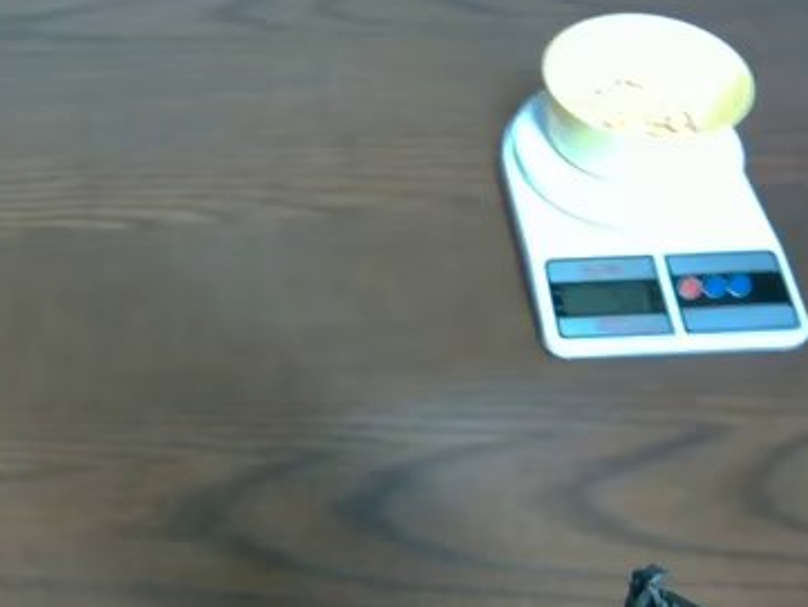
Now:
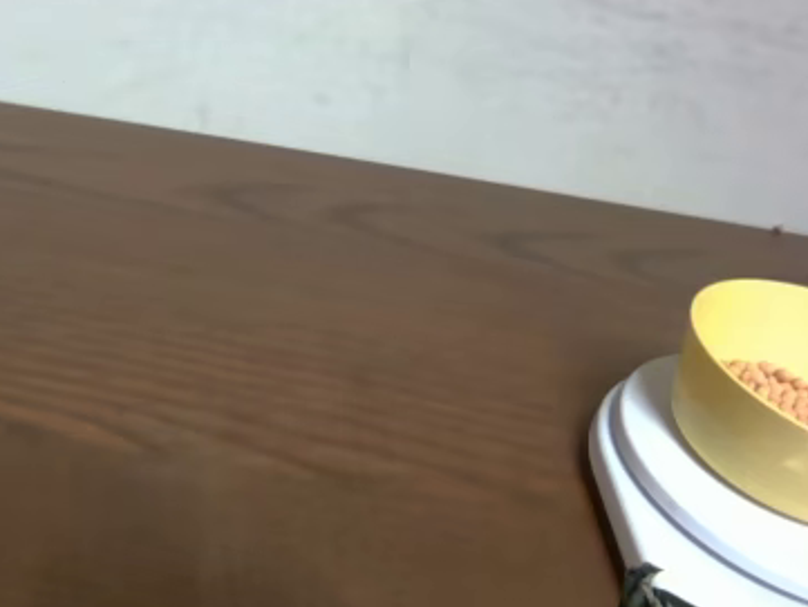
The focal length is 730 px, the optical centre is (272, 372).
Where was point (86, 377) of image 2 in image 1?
[172, 183]
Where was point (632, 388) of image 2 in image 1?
[524, 114]
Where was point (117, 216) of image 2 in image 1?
[156, 54]
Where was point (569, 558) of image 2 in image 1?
[485, 233]
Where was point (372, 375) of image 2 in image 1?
[356, 139]
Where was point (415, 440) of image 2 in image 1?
[387, 178]
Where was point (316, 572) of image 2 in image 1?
[332, 269]
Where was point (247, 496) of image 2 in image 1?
[286, 235]
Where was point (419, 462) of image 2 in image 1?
[390, 192]
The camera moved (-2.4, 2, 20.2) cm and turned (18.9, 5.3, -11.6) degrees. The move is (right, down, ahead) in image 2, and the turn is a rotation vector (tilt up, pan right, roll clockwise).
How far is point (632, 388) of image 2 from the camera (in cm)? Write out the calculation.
Same point in image 1: (524, 114)
Lens distortion: small
Corrected for the turn = (524, 114) rotated by (-18.9, -5.3, 11.6) degrees = (460, 411)
Shift in x = 460 - 632 = -172 px
Pixels from centre = 460 - 272 = 188 px
Depth = (focal length * move right - pixels from centre * move ahead) / shift = (730 * (-2.4) - 188 * 20.2) / (-172) = (-1752 - 3797.6) / (-172) = -5549.6 / (-172) = 32.3 cm
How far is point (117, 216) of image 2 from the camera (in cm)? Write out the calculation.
Same point in image 1: (156, 54)
Lens distortion: small
Corrected for the turn = (156, 54) rotated by (-18.9, -5.3, 11.6) degrees = (137, 287)
Shift in y = 287 - 216 = 71 px
Pixels from centre = 287 - 372 = -85 px
Depth = (focal length * move down - pixels from centre * move ahead) / shift = (730 * 2 - (-85) * 20.2) / 71 = (1460 - (-1717)) / 71 = 3177 / 71 = 44.7 cm
